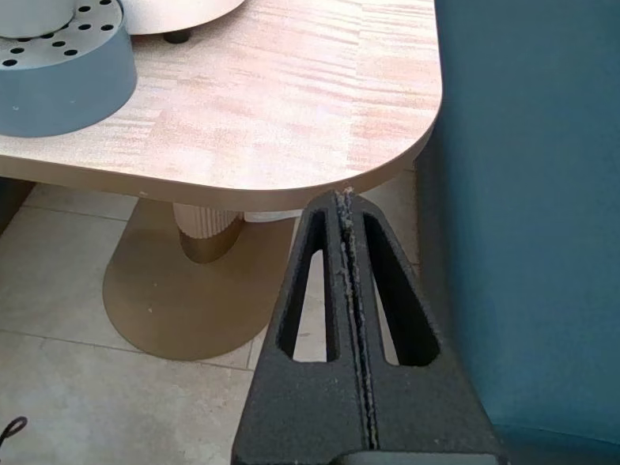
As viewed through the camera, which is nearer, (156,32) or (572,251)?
(156,32)

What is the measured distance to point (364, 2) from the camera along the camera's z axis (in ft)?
1.569

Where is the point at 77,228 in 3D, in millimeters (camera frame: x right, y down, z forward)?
(-552, -9, 1177)

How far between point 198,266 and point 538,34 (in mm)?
877

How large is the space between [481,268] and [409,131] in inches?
14.93

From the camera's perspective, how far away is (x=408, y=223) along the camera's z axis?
127.8 centimetres

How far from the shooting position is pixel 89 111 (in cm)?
32.5

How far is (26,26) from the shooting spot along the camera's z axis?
11.84 inches

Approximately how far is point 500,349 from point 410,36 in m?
0.375

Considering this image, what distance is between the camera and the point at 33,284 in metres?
1.075

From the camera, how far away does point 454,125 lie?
865mm

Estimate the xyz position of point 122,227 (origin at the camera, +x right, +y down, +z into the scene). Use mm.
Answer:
(-450, -14, 1195)

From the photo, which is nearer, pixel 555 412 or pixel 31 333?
pixel 555 412

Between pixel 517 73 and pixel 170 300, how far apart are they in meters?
0.835

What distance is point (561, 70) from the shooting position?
3.194ft

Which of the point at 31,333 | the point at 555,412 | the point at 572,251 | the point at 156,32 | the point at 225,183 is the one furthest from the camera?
the point at 31,333

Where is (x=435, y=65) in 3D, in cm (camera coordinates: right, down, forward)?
(10.2, -13.8, 42.0)

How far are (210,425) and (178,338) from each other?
19.3 cm

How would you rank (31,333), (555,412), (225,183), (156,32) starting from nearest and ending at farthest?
(225,183), (156,32), (555,412), (31,333)

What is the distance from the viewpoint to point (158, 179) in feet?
1.014

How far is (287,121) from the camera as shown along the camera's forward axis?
1.158ft

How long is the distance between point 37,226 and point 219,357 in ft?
1.799

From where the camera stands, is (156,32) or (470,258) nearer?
(156,32)
